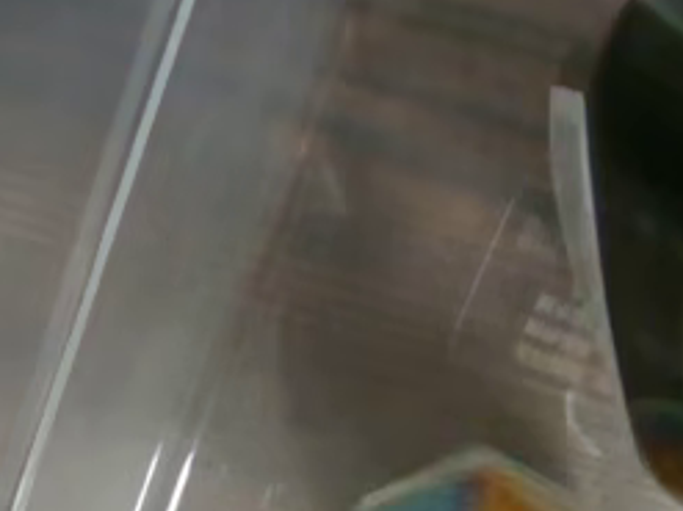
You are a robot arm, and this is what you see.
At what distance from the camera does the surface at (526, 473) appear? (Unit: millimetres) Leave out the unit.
145
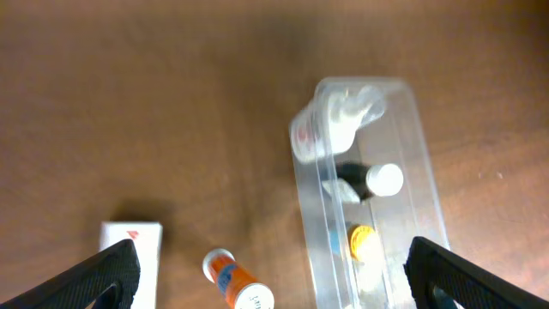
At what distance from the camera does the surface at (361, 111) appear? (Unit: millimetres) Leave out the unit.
257
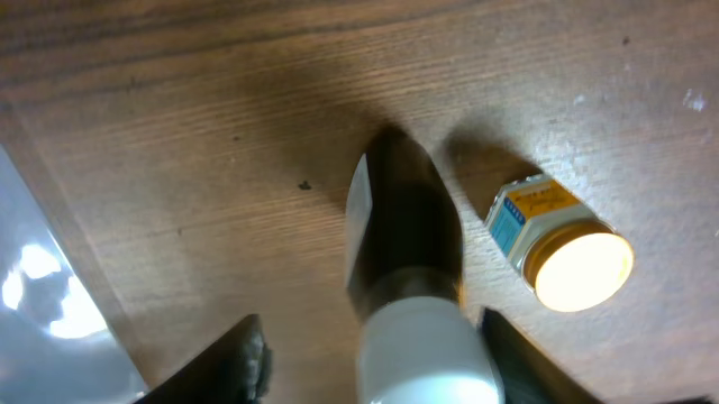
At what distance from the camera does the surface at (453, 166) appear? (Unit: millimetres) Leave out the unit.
171
